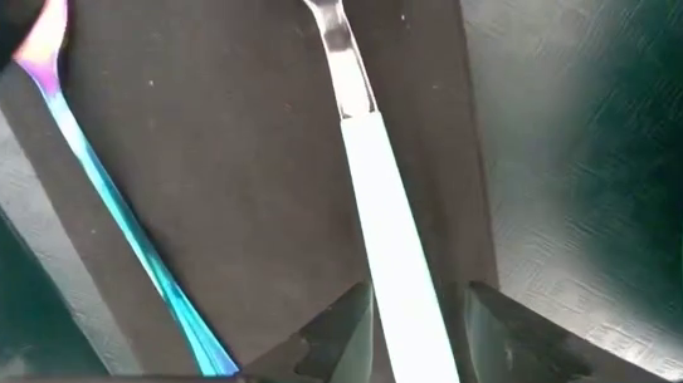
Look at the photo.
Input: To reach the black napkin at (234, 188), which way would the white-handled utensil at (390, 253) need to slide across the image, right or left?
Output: left
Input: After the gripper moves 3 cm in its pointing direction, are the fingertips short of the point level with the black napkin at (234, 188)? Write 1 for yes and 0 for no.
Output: 0
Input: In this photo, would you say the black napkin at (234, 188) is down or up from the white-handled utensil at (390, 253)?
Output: up
